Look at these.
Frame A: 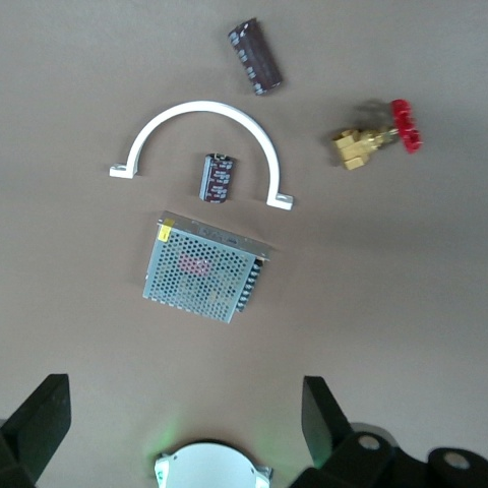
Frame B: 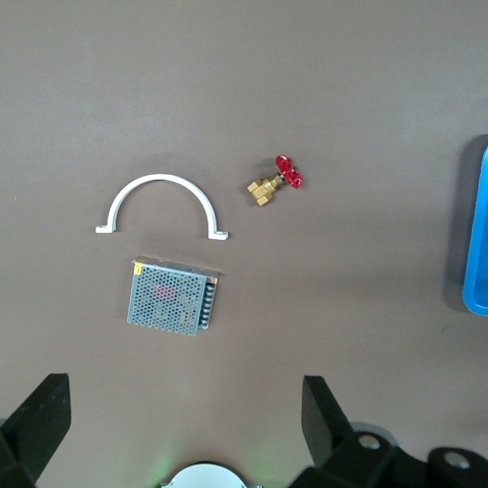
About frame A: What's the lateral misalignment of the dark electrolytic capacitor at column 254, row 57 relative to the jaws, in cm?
5.0 to the right
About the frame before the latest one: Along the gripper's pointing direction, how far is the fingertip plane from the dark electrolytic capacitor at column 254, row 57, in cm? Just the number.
21.3
